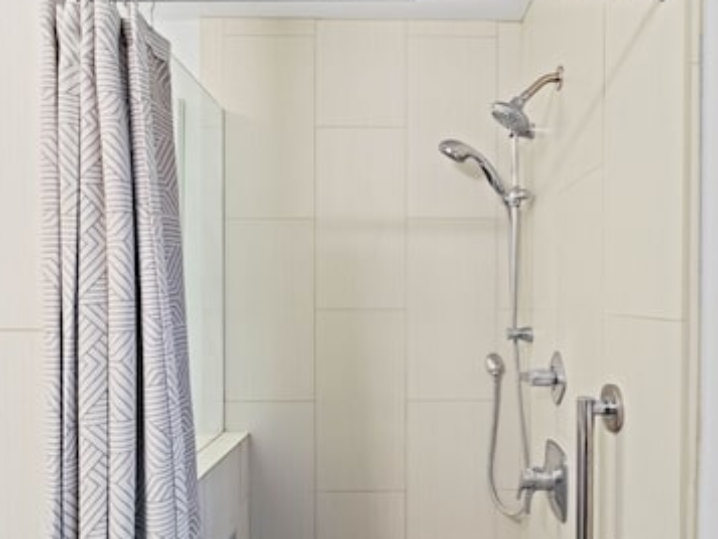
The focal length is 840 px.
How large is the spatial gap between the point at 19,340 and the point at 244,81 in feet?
4.82

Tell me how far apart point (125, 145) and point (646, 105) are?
0.76m

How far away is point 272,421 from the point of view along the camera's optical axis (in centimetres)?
247

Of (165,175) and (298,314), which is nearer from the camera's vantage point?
(165,175)

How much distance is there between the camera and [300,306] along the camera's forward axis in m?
2.48

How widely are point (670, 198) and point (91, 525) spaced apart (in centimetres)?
89

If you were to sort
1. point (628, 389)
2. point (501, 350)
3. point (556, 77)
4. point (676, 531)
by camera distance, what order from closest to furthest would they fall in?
point (676, 531), point (628, 389), point (556, 77), point (501, 350)

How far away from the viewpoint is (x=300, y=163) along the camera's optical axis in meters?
2.49

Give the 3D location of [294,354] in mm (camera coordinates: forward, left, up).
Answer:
(2477, 189, -254)

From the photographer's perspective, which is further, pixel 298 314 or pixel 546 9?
pixel 298 314

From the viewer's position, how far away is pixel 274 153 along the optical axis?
2485 millimetres

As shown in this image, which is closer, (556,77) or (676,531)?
(676,531)

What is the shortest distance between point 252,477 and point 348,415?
0.34 meters

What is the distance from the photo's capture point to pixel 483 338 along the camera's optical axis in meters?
2.48

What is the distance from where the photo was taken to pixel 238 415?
247 cm

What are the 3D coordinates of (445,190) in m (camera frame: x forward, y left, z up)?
(2.49, -0.26, 0.24)

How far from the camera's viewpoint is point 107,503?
3.65 feet

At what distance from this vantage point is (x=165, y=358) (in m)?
1.16

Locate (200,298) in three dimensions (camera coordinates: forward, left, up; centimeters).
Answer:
(212, 40, -7)

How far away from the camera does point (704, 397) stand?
1.06 metres

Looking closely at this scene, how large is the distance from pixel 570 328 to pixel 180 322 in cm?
86

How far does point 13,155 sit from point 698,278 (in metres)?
0.94

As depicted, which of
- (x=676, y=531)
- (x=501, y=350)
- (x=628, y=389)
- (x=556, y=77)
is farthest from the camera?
(x=501, y=350)
